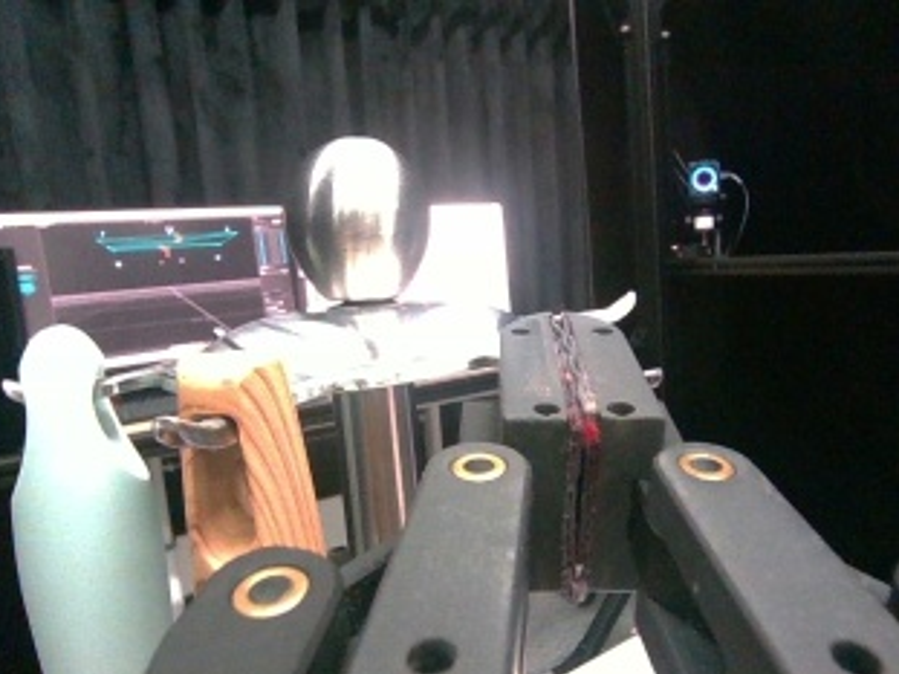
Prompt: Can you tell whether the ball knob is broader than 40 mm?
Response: No

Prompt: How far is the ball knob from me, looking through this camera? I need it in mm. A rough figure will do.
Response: 128 mm

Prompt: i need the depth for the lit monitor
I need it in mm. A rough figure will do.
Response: 1417 mm

